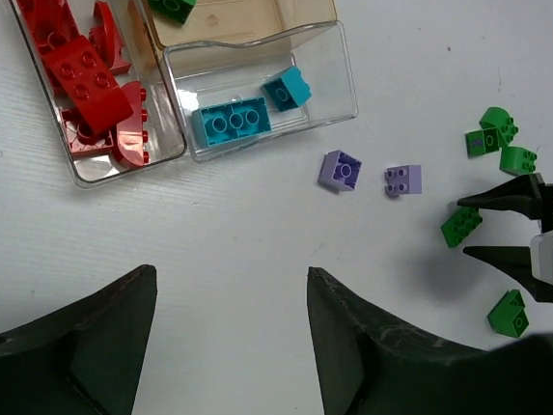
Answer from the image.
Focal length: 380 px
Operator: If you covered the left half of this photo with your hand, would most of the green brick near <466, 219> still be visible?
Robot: Yes.
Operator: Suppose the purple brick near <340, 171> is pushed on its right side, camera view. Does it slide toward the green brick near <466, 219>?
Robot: No.
